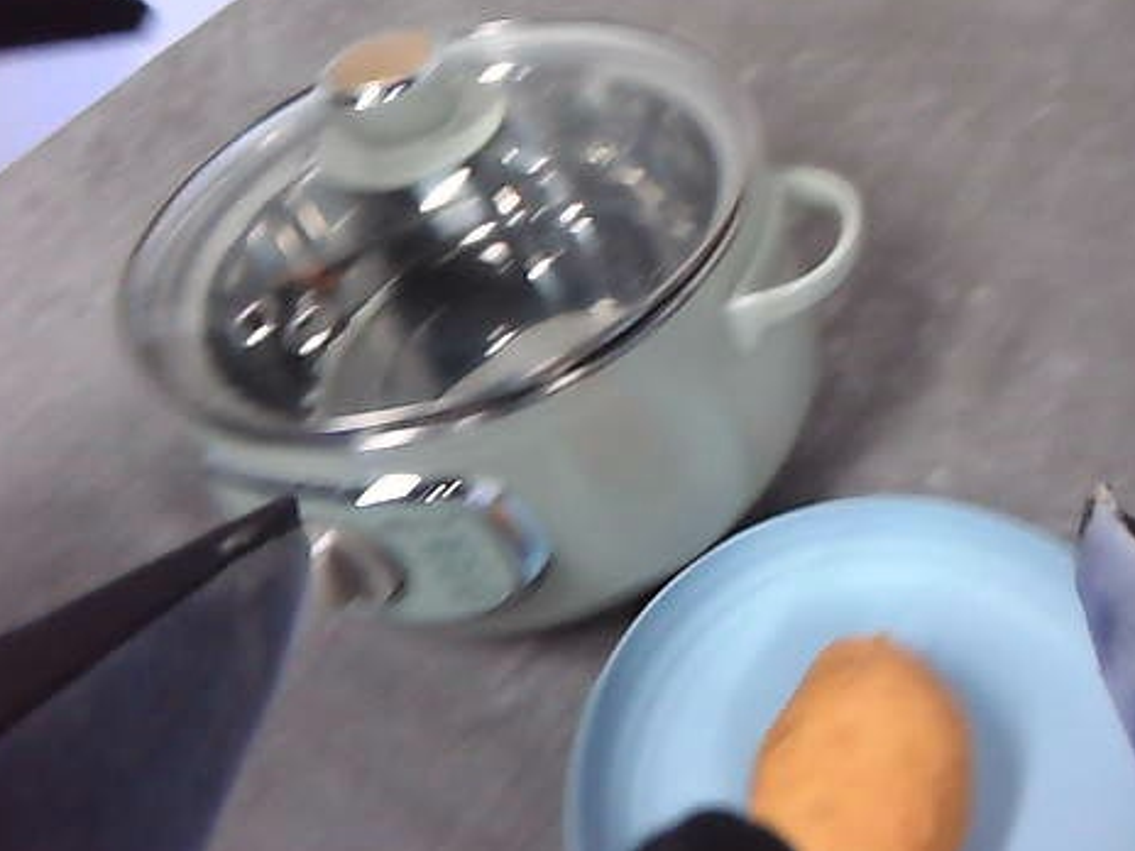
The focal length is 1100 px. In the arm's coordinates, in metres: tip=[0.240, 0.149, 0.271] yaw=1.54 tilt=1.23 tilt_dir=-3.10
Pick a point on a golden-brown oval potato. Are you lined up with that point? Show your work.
Golden-brown oval potato: at (864, 756)
Spot straight below the gripper: below the picture
Gap right in the picture ≈ 0.014 m
Gap up in the picture ≈ 0.070 m
Picture right, in the arm's axes = (cos(yaw), sin(yaw)) = (cos(1.54), sin(1.54)) = (0.031, 1.000)
Picture up, in the arm's axes = (-sin(yaw), cos(yaw)) = (-1.000, 0.031)
Move = gap right · picture right + gap up · picture up = 0.014 · (0.031, 1.000) + 0.070 · (-1.000, 0.031) = (-0.070, 0.016) m
Target = tip + move = (0.240, 0.149) + (-0.070, 0.016) = (0.170, 0.165) m
Distance to move = √((-0.070)² + 0.016²) = 0.072 m
Lined up (within 0.02 m)? 0.072 ≥ 0.02, so no
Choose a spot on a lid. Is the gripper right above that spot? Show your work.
Lid: at (424, 238)
Spot straight below the gripper: below the picture
Gap right in the picture ≈ -0.158 m
Gap up in the picture ≈ 0.320 m
Picture right, in the arm's axes = (cos(yaw), sin(yaw)) = (cos(1.54), sin(1.54)) = (0.031, 1.000)
Picture up, in the arm's axes = (-sin(yaw), cos(yaw)) = (-1.000, 0.031)
Move = gap right · picture right + gap up · picture up = -0.158 · (0.031, 1.000) + 0.320 · (-1.000, 0.031) = (-0.325, -0.148) m
Target = tip + move = (0.240, 0.149) + (-0.325, -0.148) = (-0.085, 0.001) m
Distance to move = √((-0.325)² + (-0.148)²) = 0.357 m
Lined up (within 0.02 m)? 0.357 ≥ 0.02, so no
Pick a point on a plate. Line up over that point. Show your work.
Plate: at (967, 585)
Spot straight below the gripper: below the picture
Gap right in the picture ≈ 0.057 m
Gap up in the picture ≈ 0.154 m
Picture right, in the arm's axes = (cos(yaw), sin(yaw)) = (cos(1.54), sin(1.54)) = (0.031, 1.000)
Picture up, in the arm's axes = (-sin(yaw), cos(yaw)) = (-1.000, 0.031)
Move = gap right · picture right + gap up · picture up = 0.057 · (0.031, 1.000) + 0.154 · (-1.000, 0.031) = (-0.152, 0.062) m
Target = tip + move = (0.240, 0.149) + (-0.152, 0.062) = (0.088, 0.211) m
Distance to move = √((-0.152)² + 0.062²) = 0.164 m
Lined up already (within 0.02 m)? 0.164 ≥ 0.02, so no
